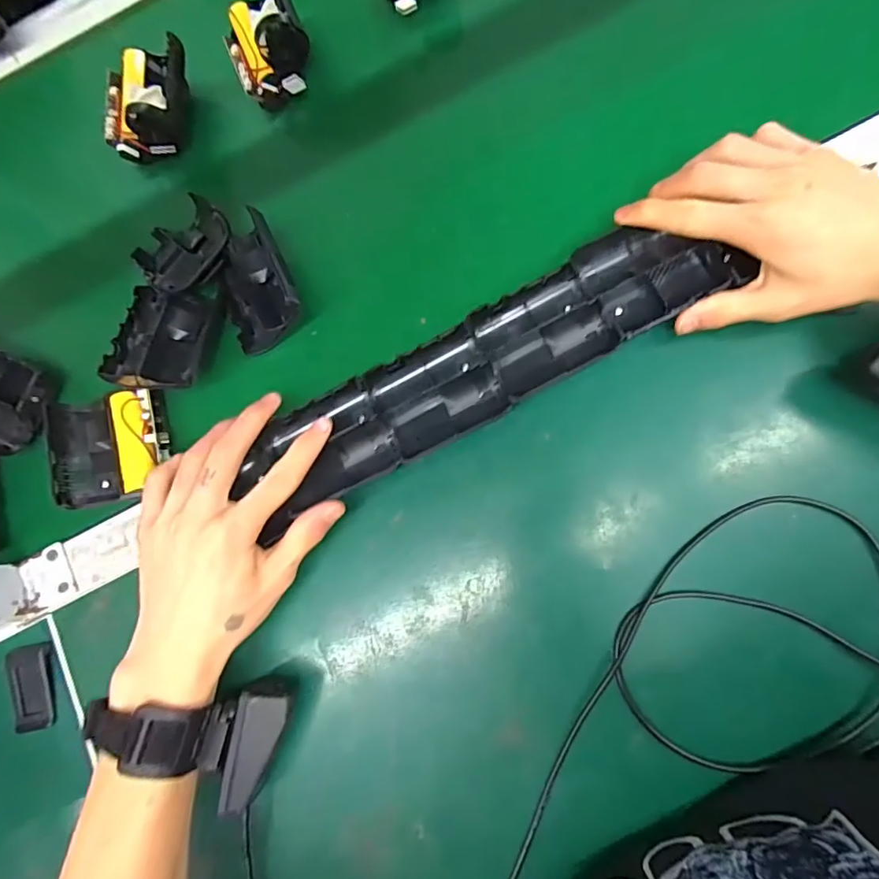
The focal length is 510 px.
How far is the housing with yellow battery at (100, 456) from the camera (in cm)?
34.9
